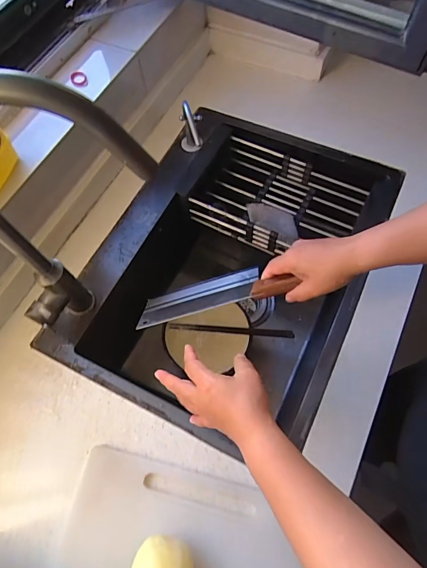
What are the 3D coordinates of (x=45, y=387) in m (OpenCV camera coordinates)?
(-0.260, 0.161, 0.583)

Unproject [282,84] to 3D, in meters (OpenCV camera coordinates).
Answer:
(0.159, -0.460, 0.867)

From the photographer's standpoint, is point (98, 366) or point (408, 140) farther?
point (408, 140)

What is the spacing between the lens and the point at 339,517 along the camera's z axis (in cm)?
31.2

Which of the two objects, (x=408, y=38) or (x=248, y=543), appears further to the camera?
(x=408, y=38)

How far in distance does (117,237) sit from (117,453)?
0.365 meters

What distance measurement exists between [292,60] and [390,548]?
87.0 centimetres

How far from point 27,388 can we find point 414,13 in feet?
2.574

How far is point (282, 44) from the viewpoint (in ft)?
2.626

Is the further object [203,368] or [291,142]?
[291,142]

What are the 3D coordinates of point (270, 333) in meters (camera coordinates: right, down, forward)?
(0.111, 0.097, 0.733)

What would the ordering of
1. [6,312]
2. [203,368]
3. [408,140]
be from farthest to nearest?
[408,140] → [6,312] → [203,368]

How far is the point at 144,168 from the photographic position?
357mm

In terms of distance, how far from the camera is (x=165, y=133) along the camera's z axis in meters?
0.786

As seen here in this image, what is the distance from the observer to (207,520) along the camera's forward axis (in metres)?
0.486

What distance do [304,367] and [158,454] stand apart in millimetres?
353

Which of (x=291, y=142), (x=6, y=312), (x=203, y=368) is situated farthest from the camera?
(x=291, y=142)

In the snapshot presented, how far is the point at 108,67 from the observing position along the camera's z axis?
2.294 feet

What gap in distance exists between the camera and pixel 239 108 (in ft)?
3.065

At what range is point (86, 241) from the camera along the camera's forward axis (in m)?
0.688

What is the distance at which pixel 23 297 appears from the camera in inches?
25.57

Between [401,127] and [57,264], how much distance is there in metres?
0.972

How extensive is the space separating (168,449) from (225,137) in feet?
1.992
